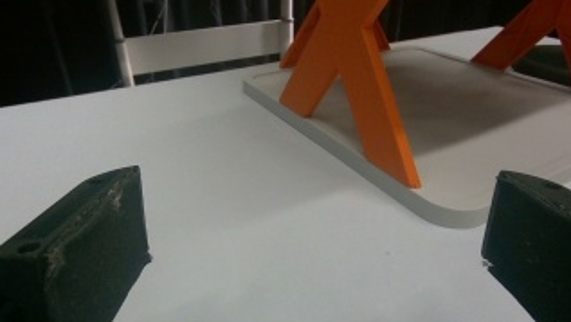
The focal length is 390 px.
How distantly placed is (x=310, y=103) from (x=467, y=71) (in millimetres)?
209

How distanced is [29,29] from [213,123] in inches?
71.34

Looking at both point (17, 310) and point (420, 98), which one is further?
point (420, 98)

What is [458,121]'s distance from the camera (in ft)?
0.966

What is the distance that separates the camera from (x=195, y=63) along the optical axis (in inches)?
67.63

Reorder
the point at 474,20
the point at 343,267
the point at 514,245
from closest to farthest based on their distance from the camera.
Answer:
the point at 514,245 < the point at 343,267 < the point at 474,20

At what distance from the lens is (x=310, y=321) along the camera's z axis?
0.151m

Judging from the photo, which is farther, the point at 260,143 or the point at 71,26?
the point at 71,26

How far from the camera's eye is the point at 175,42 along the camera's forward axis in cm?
164.4

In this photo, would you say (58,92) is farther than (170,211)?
Yes

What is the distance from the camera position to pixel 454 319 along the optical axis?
0.497 ft

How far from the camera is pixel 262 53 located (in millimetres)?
1854

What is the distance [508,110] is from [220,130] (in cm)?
22.7

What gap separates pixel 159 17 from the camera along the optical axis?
1.946 meters

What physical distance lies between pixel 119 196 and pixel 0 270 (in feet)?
0.092

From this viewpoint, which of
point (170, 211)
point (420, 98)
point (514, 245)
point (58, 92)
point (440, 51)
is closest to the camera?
point (514, 245)

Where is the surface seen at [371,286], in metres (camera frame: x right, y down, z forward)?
(0.037, 0.054, 0.166)

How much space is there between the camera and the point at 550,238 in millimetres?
78

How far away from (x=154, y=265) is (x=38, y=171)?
0.129 meters

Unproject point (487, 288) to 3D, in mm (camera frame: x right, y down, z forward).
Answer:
(86, 55, 165)

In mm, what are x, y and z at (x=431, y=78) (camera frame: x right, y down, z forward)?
(139, -79, 379)

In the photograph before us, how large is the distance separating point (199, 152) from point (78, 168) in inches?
3.08

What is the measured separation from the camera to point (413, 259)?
180mm
